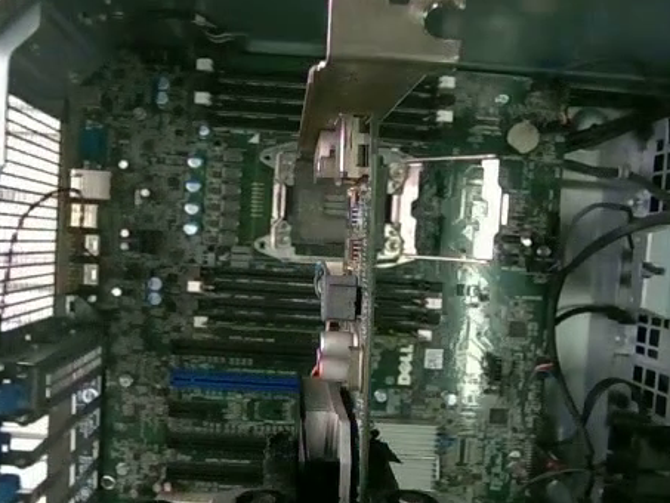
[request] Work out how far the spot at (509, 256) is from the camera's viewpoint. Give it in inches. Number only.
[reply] 14.8
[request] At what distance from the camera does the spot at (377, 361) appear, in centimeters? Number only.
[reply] 37.7
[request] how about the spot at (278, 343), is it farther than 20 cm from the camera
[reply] yes
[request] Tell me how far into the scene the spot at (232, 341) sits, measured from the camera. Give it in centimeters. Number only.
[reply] 36.7
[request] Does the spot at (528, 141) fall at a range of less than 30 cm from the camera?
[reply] no
